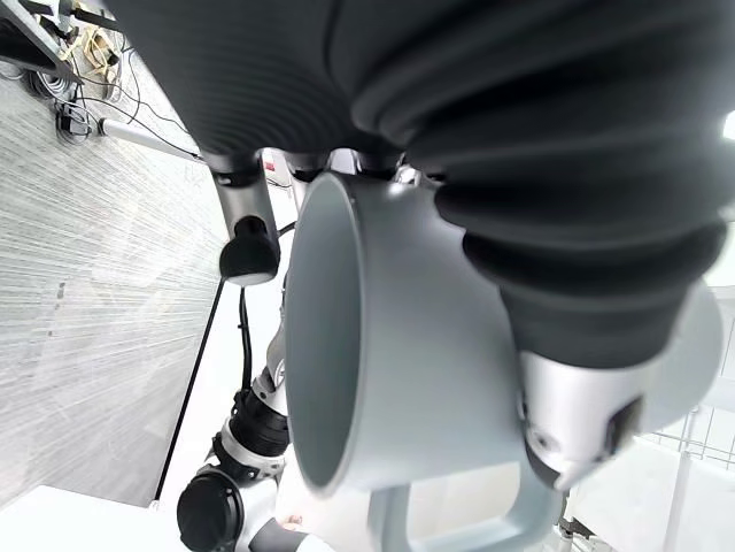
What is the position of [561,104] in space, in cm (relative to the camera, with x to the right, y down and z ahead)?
(2.5, -2.6, 5.0)

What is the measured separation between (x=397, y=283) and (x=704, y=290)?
10.4cm

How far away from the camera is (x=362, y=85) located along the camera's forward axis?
64 millimetres

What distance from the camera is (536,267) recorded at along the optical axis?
0.062 meters

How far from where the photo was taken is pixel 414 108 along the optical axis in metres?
0.062

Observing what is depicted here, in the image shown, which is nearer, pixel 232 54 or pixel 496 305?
pixel 232 54

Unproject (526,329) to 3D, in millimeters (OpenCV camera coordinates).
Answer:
(31, 7, 74)

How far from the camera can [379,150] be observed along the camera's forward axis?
4.19 inches

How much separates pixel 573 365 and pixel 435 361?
28 millimetres

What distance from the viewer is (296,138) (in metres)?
0.091

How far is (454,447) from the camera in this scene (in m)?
0.088

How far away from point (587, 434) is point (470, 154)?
6.0 cm

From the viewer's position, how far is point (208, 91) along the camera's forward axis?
7.6 cm

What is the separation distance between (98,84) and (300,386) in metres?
1.452

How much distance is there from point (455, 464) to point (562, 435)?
0.088 feet

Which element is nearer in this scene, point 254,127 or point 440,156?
point 440,156

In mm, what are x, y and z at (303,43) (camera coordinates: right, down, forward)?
(-12, -43, 62)

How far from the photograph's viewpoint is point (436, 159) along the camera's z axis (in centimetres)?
6.6

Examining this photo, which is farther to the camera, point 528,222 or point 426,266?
point 426,266

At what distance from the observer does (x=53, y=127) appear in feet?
3.343

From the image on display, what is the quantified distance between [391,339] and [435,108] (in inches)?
1.82
